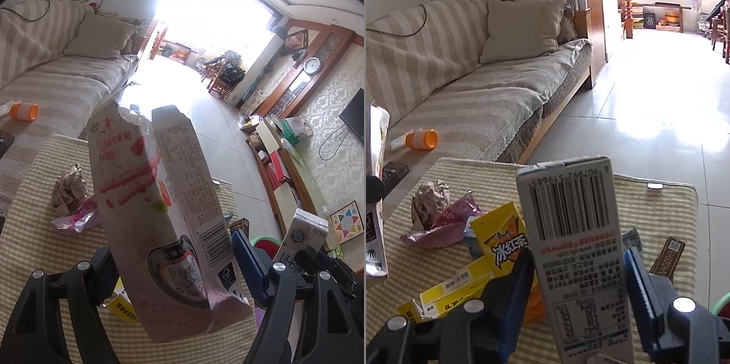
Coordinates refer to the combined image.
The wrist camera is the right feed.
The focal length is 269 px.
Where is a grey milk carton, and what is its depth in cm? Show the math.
Position in the image: (581, 263)
Edge pixels: (538, 277), (623, 260)
Span in the image = √((623 − 538)² + (277 − 260)²) = 87 px
Real span ≈ 3.4 cm
Distance from the camera = focal length × real span ÷ span in the image = 269 × 3.4 ÷ 87 = 10.5 cm
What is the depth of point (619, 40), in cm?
290.9
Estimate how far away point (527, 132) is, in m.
0.950
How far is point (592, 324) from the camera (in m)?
0.104
